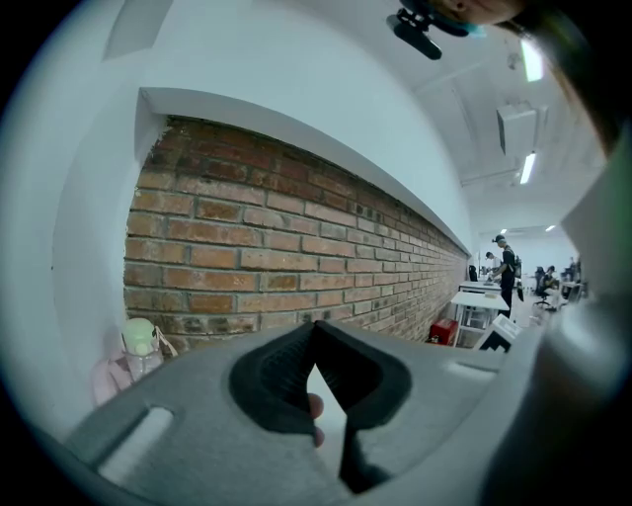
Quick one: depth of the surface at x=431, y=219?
0.903 m
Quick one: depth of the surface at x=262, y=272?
0.384 m
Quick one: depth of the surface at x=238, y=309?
0.345 m
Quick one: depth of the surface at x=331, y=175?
0.517 m
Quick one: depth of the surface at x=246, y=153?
0.359 m
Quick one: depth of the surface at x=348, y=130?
0.368 m
